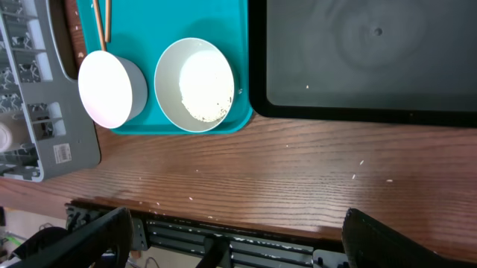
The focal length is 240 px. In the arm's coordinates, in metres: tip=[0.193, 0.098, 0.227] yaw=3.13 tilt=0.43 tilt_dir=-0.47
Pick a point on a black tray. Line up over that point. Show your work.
Black tray: pixel (459, 116)
Spot straight below the gripper: (307, 121)
Error right in the picture ~ 0.148 m
Error up in the picture ~ 0.016 m
Picture right, in the arm's axes = (cos(yaw), sin(yaw)) = (cos(3.13), sin(3.13)) = (-1.000, 0.012)
Picture up, in the arm's axes = (-sin(yaw), cos(yaw)) = (-0.012, -1.000)
Move = error right * picture right + error up * picture up = 0.148 * (-1.000, 0.012) + 0.016 * (-0.012, -1.000) = (-0.148, -0.014) m
New position = tip + move = (0.193, 0.098) + (-0.148, -0.014) = (0.045, 0.084) m
Length of the move = sqrt((-0.148)**2 + (-0.014)**2) = 0.149 m
Already lined up (within 0.02 m)? 0.149 >= 0.02, so no
